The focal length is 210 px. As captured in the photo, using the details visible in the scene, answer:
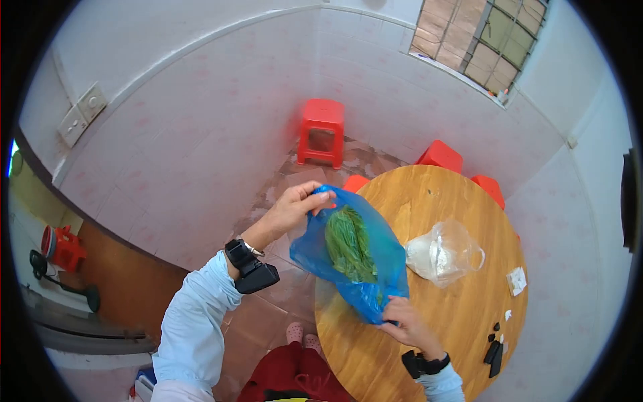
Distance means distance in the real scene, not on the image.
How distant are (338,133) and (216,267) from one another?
131.7 centimetres

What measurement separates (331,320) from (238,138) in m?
0.978

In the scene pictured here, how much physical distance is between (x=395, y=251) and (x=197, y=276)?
17.54 inches

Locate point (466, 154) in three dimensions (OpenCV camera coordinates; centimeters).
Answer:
(118.4, -39.2, 139.3)

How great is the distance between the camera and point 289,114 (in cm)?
143.4

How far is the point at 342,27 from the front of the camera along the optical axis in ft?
3.385

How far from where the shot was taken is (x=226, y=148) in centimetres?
96.2

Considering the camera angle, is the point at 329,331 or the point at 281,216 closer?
the point at 281,216

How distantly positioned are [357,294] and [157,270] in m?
0.987

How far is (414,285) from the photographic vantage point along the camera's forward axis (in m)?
0.629

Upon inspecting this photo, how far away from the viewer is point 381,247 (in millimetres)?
440

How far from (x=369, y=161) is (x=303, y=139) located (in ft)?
2.036

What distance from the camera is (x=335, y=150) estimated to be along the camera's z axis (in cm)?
155.7

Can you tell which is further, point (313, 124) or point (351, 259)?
point (313, 124)

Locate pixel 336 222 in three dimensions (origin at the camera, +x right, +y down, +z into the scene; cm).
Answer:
(3.7, 6.4, 63.3)

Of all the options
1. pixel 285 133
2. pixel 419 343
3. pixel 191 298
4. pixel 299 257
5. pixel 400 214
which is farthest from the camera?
pixel 285 133

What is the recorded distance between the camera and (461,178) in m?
0.925

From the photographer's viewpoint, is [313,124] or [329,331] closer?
[329,331]

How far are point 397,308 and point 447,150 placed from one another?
146.6 cm

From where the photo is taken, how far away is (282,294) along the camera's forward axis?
46.10 inches

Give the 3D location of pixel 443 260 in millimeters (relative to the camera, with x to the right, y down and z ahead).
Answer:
(430, 213, 634)

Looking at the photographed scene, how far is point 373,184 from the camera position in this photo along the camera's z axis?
2.744 feet

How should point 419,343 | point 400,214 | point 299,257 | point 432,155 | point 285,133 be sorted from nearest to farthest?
point 419,343, point 299,257, point 400,214, point 432,155, point 285,133
